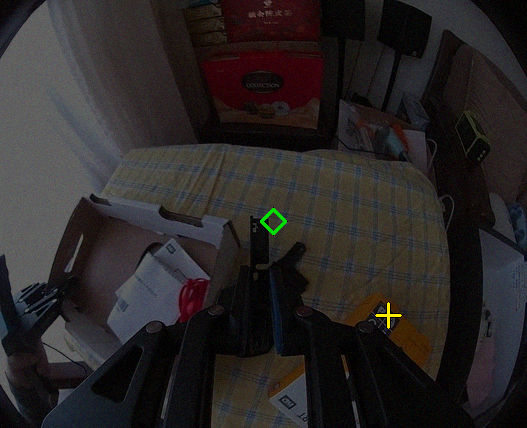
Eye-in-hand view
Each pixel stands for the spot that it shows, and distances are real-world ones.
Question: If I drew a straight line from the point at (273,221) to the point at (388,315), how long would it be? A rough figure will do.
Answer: about 7 inches

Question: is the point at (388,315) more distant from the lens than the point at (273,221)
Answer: no

